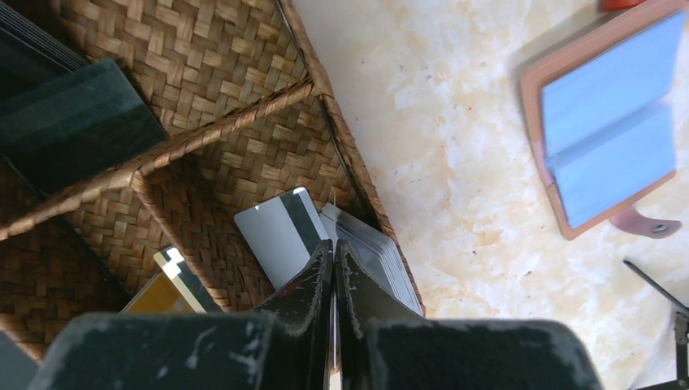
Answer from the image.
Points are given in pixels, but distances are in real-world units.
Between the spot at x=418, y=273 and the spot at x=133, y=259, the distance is twenty-one centimetres.
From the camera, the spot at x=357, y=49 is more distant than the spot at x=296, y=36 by eight centimetres.
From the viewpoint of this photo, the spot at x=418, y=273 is twenty-nine centimetres away.
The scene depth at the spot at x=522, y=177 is twenty-seven centimetres.
